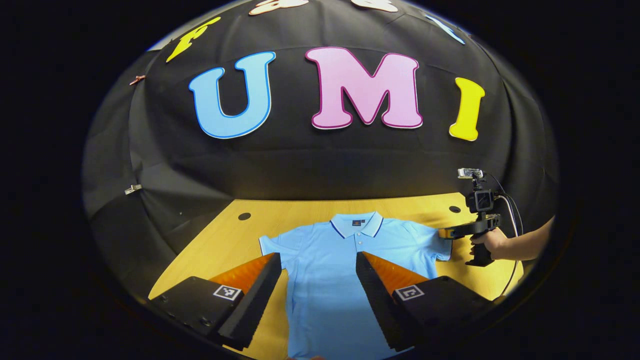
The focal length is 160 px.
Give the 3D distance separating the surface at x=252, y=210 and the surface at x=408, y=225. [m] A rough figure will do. Just about 0.58m.
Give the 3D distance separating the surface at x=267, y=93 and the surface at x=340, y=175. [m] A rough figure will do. Just about 0.39m.
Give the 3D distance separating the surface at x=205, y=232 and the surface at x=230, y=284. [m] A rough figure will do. Just about 0.56m.
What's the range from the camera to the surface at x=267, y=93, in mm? Looks like 370mm.
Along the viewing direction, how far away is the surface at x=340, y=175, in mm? About 548mm from the camera.
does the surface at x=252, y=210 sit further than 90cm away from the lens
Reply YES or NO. NO
